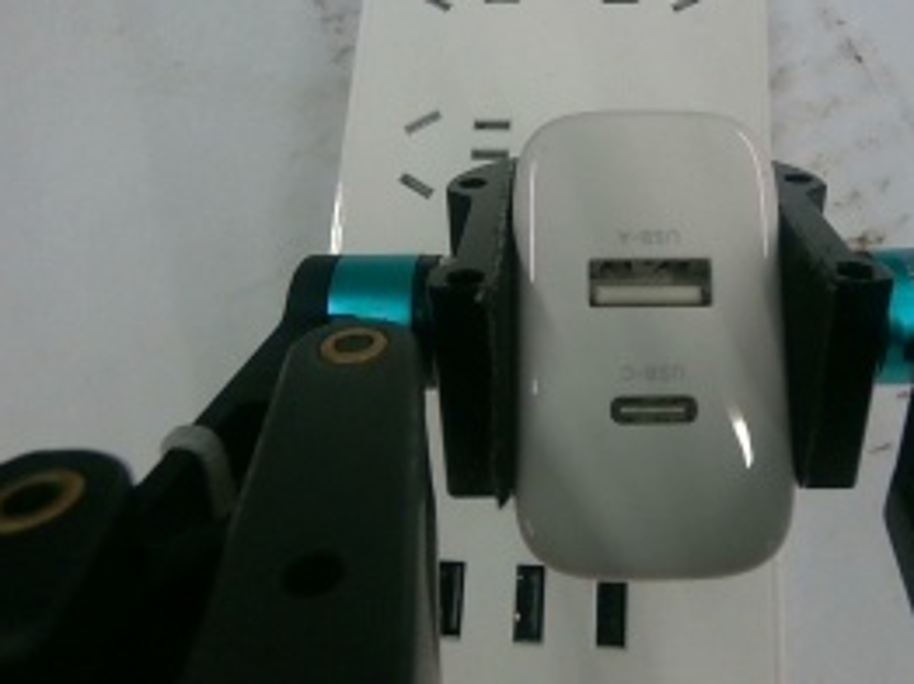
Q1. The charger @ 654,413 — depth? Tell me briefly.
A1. The depth of the charger @ 654,413 is 94 millimetres.

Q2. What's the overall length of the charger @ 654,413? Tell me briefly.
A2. The span of the charger @ 654,413 along its longest direction is 60 millimetres.

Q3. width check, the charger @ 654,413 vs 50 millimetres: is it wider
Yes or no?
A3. no

